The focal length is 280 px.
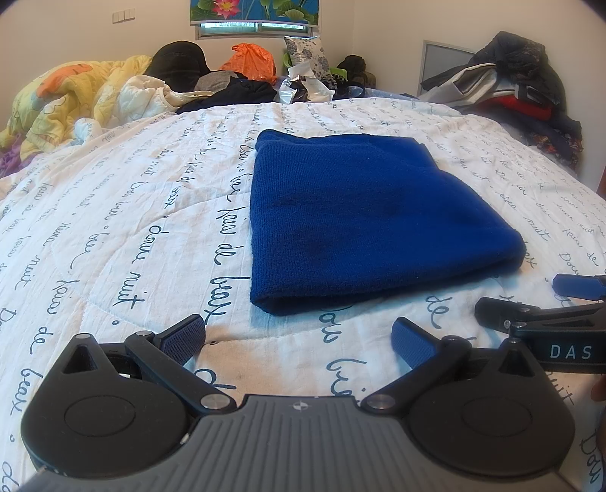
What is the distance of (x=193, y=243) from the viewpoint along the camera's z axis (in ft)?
0.667

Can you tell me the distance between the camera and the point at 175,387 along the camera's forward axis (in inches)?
2.50

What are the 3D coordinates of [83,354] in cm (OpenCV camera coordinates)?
(-7.5, 3.5, 7.2)

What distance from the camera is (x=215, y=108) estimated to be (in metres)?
0.650

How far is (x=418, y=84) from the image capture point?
80.90 inches

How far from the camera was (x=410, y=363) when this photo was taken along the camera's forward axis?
11.2cm

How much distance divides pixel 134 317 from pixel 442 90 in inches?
75.40

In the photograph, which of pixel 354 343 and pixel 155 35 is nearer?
pixel 354 343

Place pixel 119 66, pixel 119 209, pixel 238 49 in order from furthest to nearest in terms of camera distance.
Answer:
pixel 238 49
pixel 119 66
pixel 119 209

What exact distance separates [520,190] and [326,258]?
0.356m

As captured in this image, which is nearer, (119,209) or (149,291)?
(149,291)

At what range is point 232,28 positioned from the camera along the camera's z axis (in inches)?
66.84

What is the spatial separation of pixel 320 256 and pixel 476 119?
0.871m

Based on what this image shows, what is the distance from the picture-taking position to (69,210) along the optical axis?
25.0cm

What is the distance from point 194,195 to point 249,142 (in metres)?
0.170

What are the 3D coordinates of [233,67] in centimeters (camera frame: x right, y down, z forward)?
(-34.9, -99.7, 123.8)

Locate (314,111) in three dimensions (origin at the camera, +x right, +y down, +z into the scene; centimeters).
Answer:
(3.6, -33.1, 59.7)

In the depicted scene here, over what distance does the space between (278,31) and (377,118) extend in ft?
7.059

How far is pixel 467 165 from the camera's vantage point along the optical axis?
36.2 cm

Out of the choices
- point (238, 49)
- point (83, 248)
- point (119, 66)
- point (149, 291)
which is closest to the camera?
point (149, 291)

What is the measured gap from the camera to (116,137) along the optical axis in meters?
0.465

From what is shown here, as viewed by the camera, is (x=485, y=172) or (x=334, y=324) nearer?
(x=334, y=324)

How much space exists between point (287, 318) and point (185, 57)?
102.6 cm
